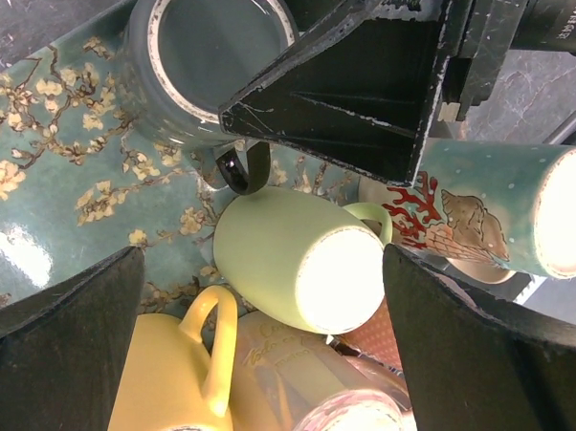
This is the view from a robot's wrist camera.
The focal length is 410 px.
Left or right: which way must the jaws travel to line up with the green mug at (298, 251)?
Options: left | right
right
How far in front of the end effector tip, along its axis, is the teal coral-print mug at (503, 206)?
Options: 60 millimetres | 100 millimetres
60 millimetres
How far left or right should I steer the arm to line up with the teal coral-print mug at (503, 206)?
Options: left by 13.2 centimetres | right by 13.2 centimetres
right by 13.2 centimetres
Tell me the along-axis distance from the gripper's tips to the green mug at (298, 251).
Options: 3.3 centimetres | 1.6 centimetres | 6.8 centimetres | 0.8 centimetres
3.3 centimetres
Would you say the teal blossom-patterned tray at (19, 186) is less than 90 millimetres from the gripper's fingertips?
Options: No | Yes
No
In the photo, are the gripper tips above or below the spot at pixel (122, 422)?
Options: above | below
above
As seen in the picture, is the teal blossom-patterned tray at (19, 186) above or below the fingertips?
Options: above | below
above
